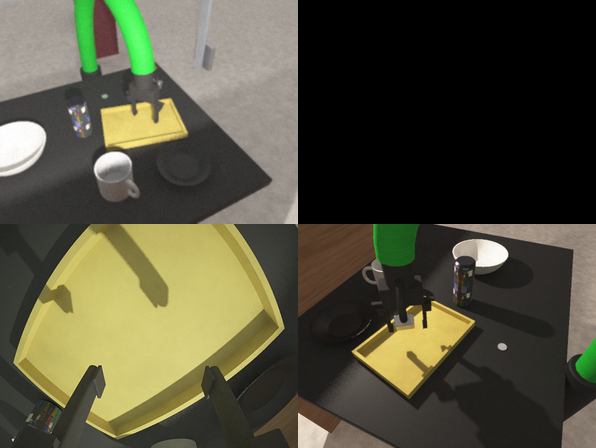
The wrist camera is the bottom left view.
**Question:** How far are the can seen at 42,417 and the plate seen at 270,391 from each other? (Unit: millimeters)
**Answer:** ~334 mm

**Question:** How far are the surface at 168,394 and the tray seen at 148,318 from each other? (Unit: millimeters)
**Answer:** ~90 mm

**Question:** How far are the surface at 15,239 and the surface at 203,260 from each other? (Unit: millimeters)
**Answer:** ~191 mm

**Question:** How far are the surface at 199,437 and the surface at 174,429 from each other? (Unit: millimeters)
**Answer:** ~64 mm

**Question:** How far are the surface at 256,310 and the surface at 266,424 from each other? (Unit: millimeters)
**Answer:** ~457 mm

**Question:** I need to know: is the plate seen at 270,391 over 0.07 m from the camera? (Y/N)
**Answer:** Y

